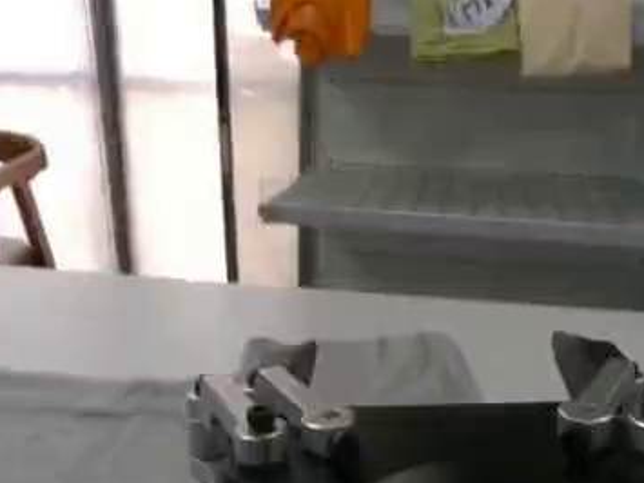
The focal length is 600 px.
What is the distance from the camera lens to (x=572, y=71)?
969mm

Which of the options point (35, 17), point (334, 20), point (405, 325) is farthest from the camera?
point (35, 17)

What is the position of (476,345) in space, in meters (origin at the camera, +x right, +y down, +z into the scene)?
(0.131, 0.089, 0.500)

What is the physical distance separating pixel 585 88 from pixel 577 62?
1.254 feet

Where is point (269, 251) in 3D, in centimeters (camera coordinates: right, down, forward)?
(-14.1, 2.7, 175.0)

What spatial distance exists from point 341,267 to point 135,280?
94.4 centimetres

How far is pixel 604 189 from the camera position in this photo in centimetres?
126.1

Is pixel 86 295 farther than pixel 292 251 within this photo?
No

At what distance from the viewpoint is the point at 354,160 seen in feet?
4.947

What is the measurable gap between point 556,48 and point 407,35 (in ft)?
0.862

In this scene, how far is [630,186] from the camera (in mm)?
1274

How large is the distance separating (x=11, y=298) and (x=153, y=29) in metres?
1.374

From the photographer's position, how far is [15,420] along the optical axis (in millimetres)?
434

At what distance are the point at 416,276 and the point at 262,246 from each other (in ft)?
1.545

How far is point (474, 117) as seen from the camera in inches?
54.85

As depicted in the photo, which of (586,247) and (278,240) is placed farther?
(278,240)

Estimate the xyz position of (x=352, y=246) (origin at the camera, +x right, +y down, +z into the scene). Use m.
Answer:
(0.083, 0.011, 1.551)

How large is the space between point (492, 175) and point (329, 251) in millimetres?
464

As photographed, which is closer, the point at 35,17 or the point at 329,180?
the point at 329,180

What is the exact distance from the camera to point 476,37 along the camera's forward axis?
3.265 ft

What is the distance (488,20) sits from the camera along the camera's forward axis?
3.241 feet

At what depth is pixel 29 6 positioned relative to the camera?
76.45 inches

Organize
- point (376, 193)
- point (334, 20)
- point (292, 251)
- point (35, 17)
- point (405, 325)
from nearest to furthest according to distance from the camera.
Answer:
point (405, 325) < point (334, 20) < point (376, 193) < point (292, 251) < point (35, 17)
